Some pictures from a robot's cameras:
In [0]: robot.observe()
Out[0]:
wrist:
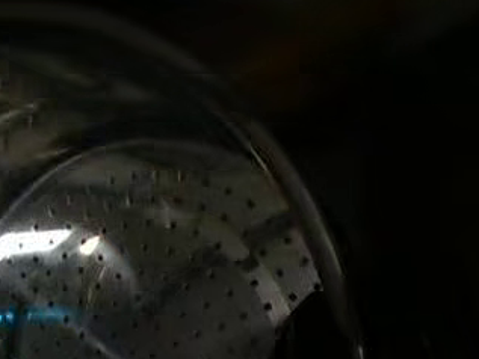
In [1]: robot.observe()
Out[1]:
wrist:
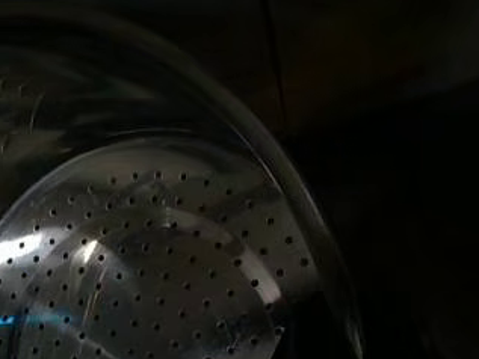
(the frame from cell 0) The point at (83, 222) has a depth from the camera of 19.1 cm.
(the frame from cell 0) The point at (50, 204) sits 19.7 cm from the camera.
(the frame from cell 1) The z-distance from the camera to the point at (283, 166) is 9.2 cm.
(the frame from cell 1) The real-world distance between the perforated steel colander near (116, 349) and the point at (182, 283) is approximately 2.7 cm.
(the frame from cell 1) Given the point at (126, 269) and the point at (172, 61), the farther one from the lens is the point at (126, 269).
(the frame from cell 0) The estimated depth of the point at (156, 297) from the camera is 17.7 cm.
